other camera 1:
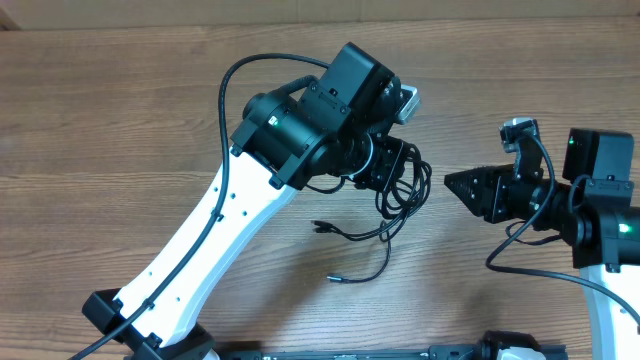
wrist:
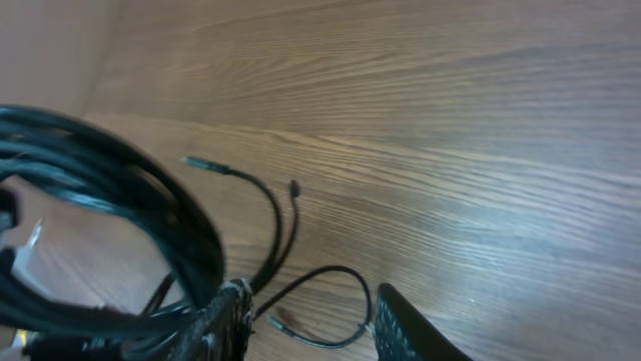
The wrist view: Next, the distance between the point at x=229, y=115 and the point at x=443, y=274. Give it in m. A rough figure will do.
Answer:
0.41 m
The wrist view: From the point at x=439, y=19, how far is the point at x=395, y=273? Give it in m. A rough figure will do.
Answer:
0.30 m
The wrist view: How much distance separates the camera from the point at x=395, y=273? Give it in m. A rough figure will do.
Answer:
0.34 m
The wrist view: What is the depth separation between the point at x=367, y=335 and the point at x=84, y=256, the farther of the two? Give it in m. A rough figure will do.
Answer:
0.34 m
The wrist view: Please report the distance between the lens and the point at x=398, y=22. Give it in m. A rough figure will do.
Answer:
0.42 m
